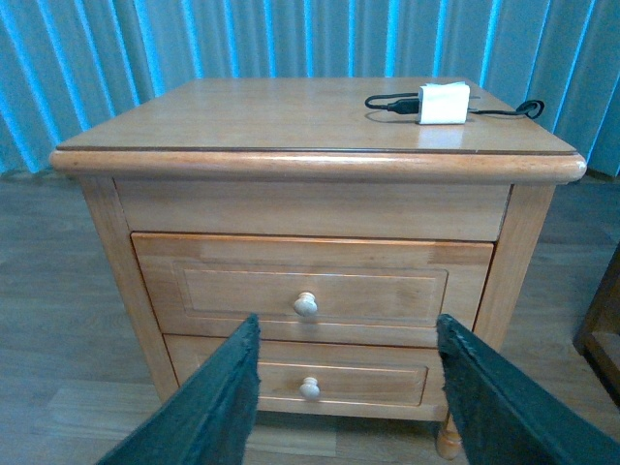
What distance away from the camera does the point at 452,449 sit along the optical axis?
0.577 m

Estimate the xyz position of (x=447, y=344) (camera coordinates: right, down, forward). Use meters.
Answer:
(0.032, 0.025, 0.090)

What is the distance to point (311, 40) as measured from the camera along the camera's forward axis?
4.424 ft

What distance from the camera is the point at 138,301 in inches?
17.91

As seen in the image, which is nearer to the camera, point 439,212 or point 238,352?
point 238,352

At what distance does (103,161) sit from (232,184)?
0.393 feet

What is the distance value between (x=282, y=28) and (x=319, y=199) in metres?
1.195

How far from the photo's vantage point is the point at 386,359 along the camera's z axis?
18.72 inches

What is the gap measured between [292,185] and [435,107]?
17.0 cm

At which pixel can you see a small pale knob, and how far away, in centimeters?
(306, 304), 41.5 centimeters

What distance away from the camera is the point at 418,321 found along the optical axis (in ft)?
1.431

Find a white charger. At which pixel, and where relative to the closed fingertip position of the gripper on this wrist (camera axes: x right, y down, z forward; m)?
(444,103), offset (0.127, -0.158, 0.288)

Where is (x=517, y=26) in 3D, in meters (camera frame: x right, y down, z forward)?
(0.694, -0.706, 1.279)

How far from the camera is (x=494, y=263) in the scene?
38.8cm

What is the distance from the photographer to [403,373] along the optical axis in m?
0.487

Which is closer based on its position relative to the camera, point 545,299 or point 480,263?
point 480,263

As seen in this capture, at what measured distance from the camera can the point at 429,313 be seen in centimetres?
42.9

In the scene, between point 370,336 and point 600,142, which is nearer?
point 370,336

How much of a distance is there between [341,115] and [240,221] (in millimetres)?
171
